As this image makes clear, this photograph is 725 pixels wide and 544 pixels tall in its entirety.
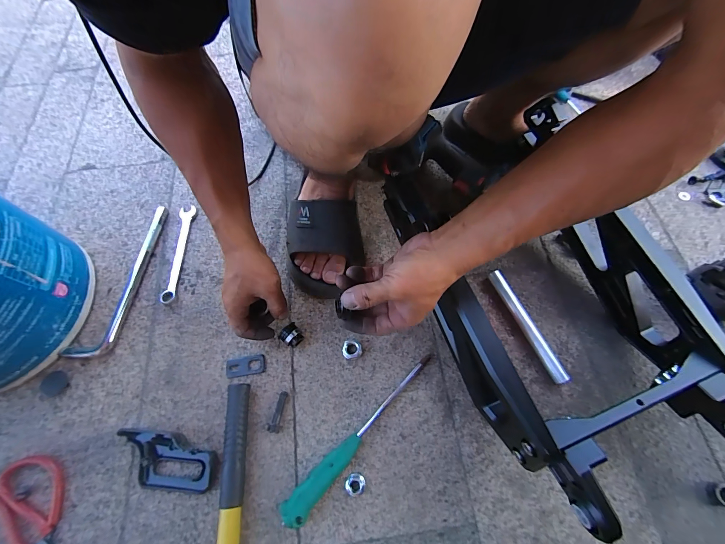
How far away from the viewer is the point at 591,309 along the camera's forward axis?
45.2 centimetres

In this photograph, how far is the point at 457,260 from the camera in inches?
11.06

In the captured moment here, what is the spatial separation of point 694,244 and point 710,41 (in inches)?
17.57

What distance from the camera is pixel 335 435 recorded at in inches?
15.68

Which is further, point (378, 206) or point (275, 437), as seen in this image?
point (378, 206)

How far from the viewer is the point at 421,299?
29.2 centimetres

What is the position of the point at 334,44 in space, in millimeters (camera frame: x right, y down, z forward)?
(-12, -99, 137)

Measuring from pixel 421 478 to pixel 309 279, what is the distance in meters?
0.29

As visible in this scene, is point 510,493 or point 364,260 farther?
point 364,260

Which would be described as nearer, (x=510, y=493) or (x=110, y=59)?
(x=510, y=493)

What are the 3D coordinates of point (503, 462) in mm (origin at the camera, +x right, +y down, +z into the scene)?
(170, 229, 381)

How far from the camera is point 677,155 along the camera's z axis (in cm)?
20.9

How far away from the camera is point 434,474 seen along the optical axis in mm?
380

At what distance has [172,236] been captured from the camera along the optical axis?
0.52 m

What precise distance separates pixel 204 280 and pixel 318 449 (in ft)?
0.97

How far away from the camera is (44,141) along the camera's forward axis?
0.60 m

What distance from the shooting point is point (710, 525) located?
0.35 m

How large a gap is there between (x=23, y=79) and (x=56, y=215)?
405 mm

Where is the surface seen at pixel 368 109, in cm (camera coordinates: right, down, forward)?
(0.3, -8.0, 15.6)

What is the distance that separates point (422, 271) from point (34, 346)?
1.616 ft

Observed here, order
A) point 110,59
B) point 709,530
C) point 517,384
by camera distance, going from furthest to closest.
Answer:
point 110,59 → point 709,530 → point 517,384

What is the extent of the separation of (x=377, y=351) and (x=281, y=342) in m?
0.14

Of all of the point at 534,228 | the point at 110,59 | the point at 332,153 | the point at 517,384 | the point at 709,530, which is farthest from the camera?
the point at 110,59
